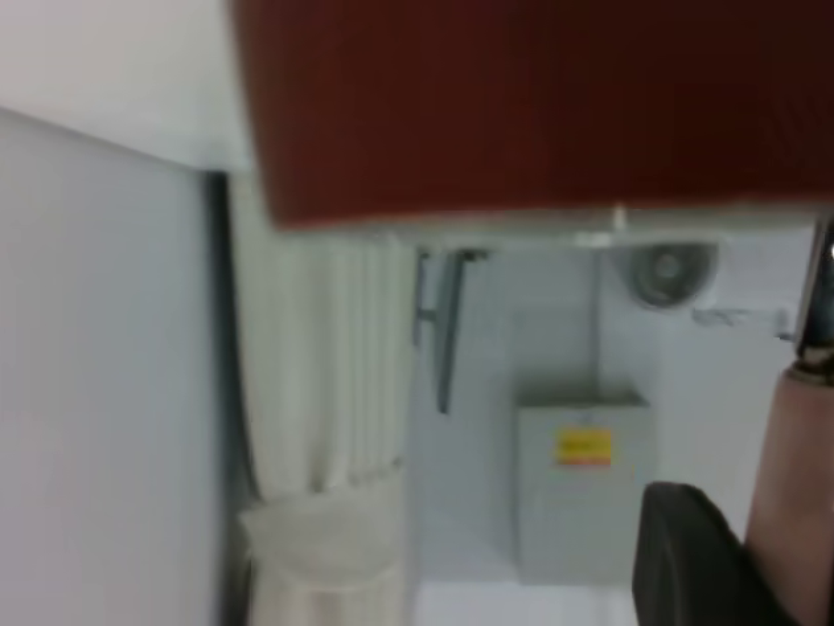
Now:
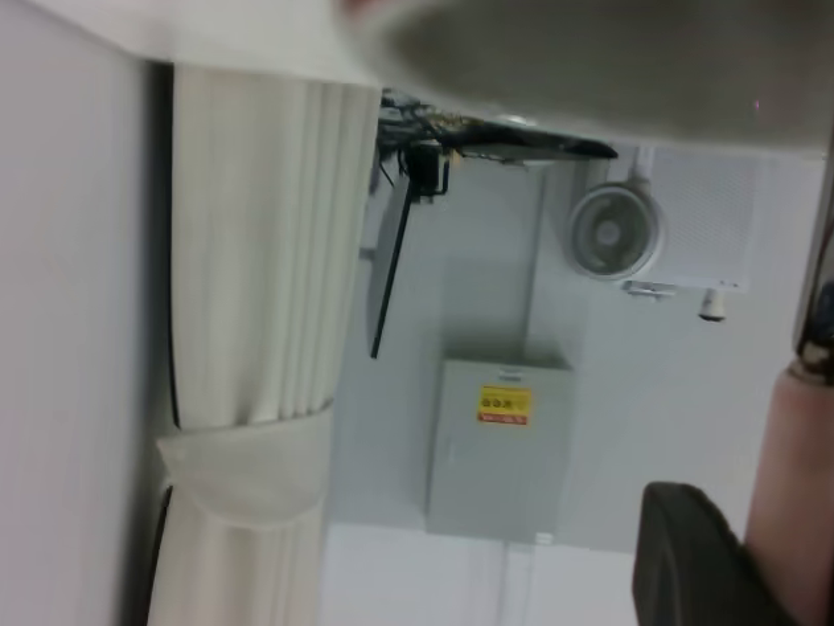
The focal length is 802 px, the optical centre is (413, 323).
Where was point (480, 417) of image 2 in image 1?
[560, 462]
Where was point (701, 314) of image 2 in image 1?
[777, 334]
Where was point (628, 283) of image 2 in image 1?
[696, 312]
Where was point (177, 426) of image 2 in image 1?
[257, 499]
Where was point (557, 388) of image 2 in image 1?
[636, 426]
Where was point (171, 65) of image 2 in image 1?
[223, 174]
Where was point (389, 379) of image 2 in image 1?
[465, 433]
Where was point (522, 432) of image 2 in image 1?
[606, 473]
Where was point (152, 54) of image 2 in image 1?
[208, 167]
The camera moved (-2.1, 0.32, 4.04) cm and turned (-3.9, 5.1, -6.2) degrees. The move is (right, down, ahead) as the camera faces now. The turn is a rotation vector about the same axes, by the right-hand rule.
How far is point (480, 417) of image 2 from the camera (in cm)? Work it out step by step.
Match in image 1: (560, 462)
Lens distortion: small
Corrected for the turn = (560, 462) rotated by (3.9, -5.1, 6.2) degrees = (474, 416)
Shift in x = 474 - 480 = -6 px, too small to triangulate
Depth ≈ 295.6 cm
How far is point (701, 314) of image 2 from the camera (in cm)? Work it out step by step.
Match in image 1: (777, 334)
Lens distortion: small
Corrected for the turn = (777, 334) rotated by (3.9, -5.1, 6.2) degrees = (694, 314)
Shift in x = 694 - 701 = -7 px, too small to triangulate
Depth ≈ 289.1 cm
